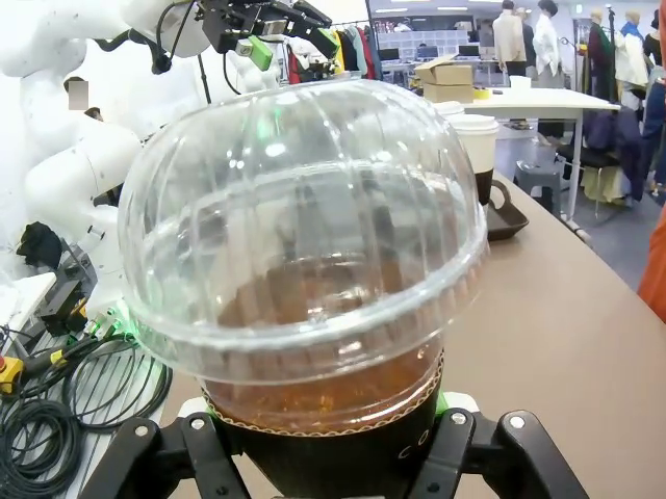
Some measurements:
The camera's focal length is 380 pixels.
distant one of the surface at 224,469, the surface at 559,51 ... The surface at 559,51.
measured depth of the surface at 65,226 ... 21.6 inches.
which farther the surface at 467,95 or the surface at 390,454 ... The surface at 467,95.
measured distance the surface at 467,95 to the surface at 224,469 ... 71.0 inches.
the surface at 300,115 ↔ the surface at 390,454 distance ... 3.6 inches.
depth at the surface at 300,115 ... 3.3 inches.
